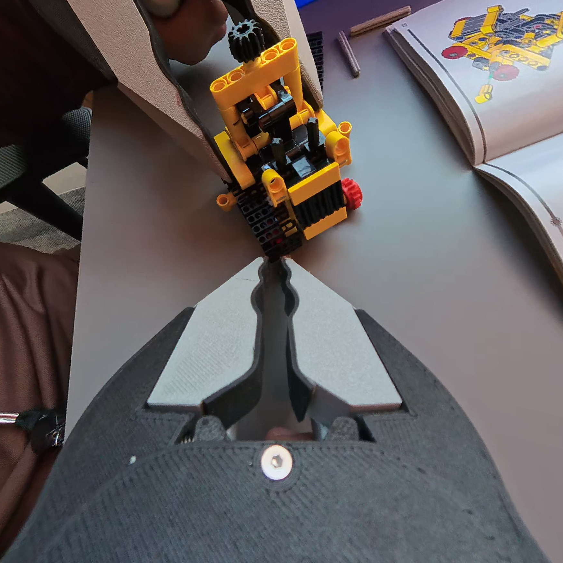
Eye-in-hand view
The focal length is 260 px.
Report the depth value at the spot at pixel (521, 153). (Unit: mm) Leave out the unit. 139
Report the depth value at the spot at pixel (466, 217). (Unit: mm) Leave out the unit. 142
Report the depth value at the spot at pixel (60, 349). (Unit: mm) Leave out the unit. 253
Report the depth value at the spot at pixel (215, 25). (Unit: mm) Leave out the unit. 159
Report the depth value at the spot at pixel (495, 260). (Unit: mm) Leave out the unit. 133
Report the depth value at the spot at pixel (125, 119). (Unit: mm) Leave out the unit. 221
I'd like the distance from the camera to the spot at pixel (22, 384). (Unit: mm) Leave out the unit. 223
